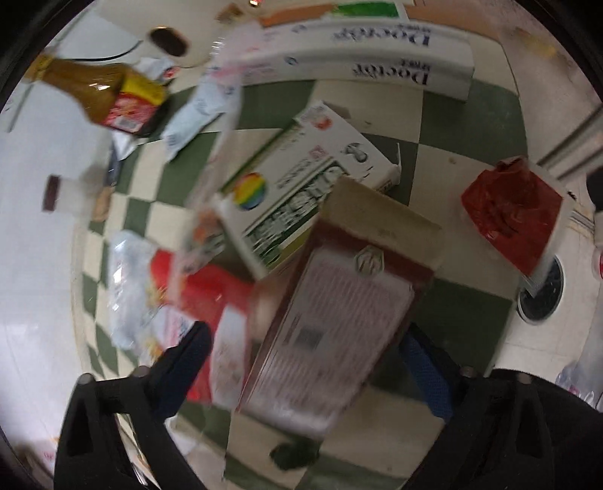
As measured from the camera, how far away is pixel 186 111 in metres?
0.201

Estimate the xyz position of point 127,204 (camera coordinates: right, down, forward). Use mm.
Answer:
(-238, -67, 240)

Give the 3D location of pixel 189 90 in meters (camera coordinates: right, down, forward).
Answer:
(-0.141, -0.205, 0.208)

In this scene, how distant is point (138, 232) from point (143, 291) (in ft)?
0.232

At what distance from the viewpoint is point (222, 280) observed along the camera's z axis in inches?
6.33

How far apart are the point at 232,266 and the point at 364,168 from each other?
113 millimetres

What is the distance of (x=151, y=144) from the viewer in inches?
8.95

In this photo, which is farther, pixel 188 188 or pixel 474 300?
pixel 188 188

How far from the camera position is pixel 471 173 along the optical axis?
0.351ft

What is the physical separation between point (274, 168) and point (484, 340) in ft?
0.564

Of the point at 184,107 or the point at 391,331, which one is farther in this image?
the point at 184,107

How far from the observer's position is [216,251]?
16.9 centimetres

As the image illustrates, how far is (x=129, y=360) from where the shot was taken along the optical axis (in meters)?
0.254

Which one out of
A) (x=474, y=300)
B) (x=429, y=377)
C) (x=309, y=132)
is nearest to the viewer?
(x=429, y=377)

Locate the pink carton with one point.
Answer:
(331,332)

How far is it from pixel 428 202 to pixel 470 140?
0.057 meters

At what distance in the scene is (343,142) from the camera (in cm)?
12.4

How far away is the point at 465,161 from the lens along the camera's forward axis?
10.8 cm
